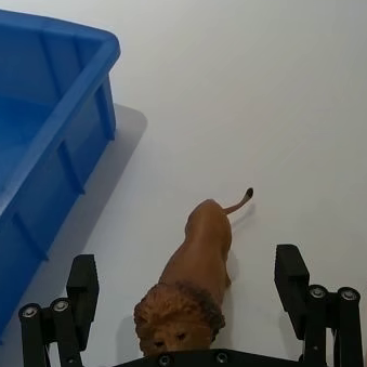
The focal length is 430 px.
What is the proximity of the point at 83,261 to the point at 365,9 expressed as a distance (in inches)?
13.66

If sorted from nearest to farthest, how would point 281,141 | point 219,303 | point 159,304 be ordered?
point 159,304 < point 219,303 < point 281,141

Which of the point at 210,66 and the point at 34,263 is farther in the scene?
the point at 210,66

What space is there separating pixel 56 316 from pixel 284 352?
4.61 inches

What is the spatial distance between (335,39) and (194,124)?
0.504 feet

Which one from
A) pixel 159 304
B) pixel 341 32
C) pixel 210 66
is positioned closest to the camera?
pixel 159 304

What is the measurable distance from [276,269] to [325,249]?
80mm

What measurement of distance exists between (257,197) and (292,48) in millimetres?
153

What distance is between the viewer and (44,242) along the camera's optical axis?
0.768 ft

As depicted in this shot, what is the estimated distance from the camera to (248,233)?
9.78 inches

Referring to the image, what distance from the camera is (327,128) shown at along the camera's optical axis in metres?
0.294

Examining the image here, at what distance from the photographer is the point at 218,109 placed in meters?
0.307

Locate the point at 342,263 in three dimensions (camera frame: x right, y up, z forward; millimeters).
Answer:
(86, -43, 235)

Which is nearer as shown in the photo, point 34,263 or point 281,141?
point 34,263

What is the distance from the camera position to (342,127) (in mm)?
294

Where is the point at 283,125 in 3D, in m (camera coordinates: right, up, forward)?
(0.069, 0.040, 0.296)

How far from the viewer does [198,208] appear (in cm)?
20.3

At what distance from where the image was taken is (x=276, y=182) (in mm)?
268

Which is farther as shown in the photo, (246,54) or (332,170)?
(246,54)

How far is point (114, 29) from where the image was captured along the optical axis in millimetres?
367

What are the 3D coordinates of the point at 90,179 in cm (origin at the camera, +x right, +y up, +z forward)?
(-6.0, 0.3, 27.3)

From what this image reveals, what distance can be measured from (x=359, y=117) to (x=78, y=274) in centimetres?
22.7

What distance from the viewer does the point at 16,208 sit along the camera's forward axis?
18.3 cm
